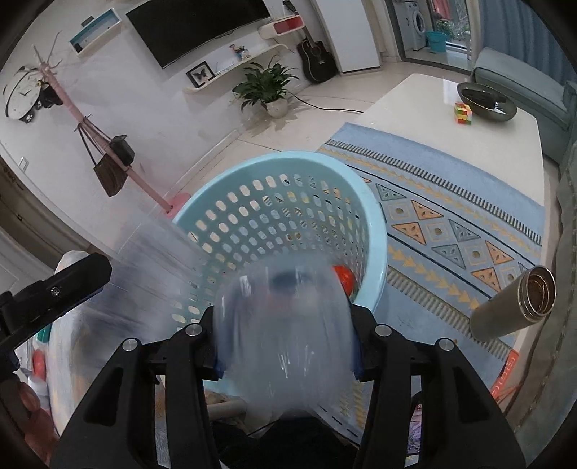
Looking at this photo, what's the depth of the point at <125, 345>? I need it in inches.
2.3

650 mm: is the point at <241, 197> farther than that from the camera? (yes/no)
No.

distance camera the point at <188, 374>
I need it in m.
0.053

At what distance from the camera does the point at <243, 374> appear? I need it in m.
0.069

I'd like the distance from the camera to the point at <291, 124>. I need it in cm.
157.4

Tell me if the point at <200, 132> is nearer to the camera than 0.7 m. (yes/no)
No.

